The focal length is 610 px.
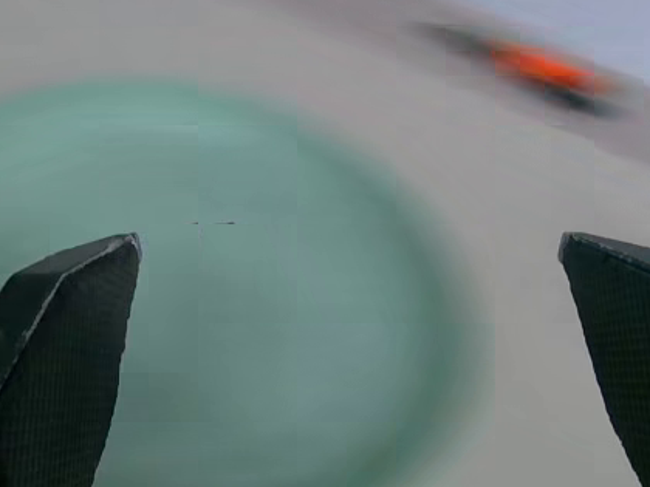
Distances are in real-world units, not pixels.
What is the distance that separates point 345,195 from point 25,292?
0.652ft

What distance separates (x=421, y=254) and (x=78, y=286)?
7.53 inches

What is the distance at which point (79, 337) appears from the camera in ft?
0.249

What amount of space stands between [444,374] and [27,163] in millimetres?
162

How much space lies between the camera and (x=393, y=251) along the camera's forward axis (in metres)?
0.249

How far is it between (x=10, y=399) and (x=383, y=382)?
149 mm

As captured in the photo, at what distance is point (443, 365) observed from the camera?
21.2cm

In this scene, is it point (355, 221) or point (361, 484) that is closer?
point (361, 484)

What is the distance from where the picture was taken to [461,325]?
230 mm

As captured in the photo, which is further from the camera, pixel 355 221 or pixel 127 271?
pixel 355 221

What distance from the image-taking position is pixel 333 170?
272 millimetres

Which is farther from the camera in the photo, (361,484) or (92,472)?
(361,484)

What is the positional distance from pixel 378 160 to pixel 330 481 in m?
0.163

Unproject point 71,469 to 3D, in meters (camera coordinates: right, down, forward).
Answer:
(-0.031, 0.027, 0.074)

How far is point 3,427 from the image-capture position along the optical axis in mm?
60

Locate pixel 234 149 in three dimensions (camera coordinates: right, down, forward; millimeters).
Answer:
(-38, -40, 256)

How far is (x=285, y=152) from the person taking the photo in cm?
26.8

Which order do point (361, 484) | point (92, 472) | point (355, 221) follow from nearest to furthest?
point (92, 472)
point (361, 484)
point (355, 221)

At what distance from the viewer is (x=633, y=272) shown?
3.27 inches

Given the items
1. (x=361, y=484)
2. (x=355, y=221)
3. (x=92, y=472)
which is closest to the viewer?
(x=92, y=472)

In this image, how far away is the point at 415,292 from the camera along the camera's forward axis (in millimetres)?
236

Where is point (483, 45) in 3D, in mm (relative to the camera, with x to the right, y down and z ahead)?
(130, -163, 497)

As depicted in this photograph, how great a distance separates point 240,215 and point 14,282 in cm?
15.9
